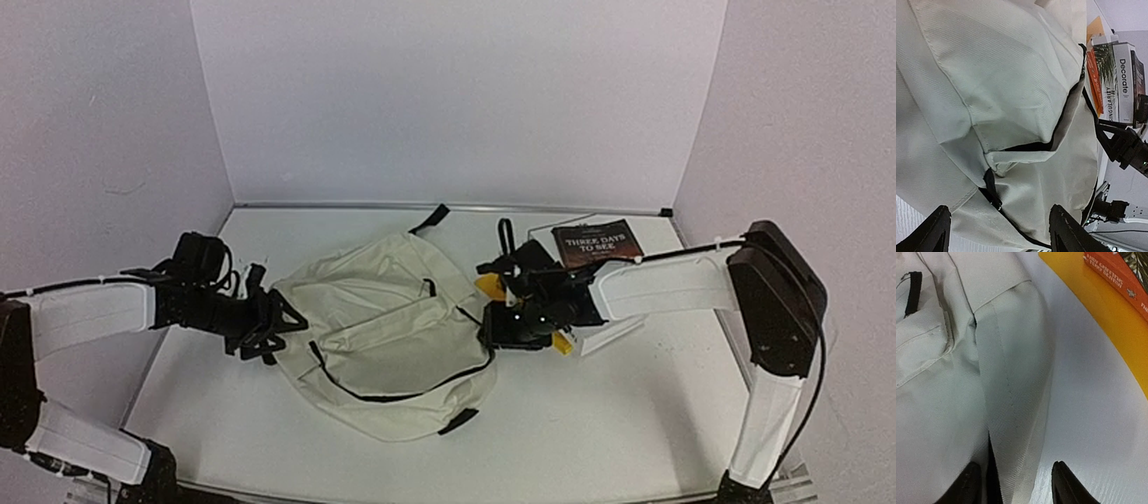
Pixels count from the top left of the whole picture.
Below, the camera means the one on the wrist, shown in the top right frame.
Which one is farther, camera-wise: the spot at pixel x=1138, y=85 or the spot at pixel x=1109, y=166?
spot at pixel x=1109, y=166
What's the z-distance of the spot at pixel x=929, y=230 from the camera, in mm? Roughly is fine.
61
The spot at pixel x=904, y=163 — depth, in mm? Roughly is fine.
124
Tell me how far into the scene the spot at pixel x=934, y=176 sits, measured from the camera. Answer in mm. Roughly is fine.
138
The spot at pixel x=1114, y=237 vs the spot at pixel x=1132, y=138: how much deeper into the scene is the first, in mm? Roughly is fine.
428
